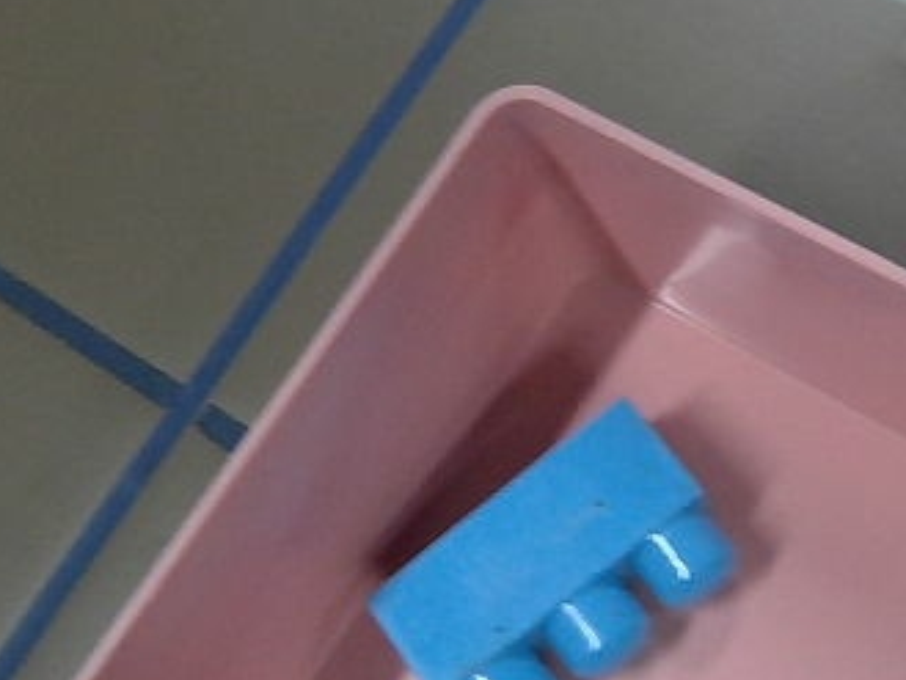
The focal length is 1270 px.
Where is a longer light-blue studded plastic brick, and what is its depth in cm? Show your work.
Pixel: (530, 576)
Opposite edges: (493, 499), (623, 662)
Apparent size = sqrt((623 - 493)^2 + (662 - 499)^2) = 208 px
True size ≈ 5.9 cm
Depth = focal length * true size / apparent size = 1270 * 5.9 / 208 = 36.0 cm
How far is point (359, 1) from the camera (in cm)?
46.4
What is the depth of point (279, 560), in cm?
34.6
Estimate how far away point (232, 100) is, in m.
0.463
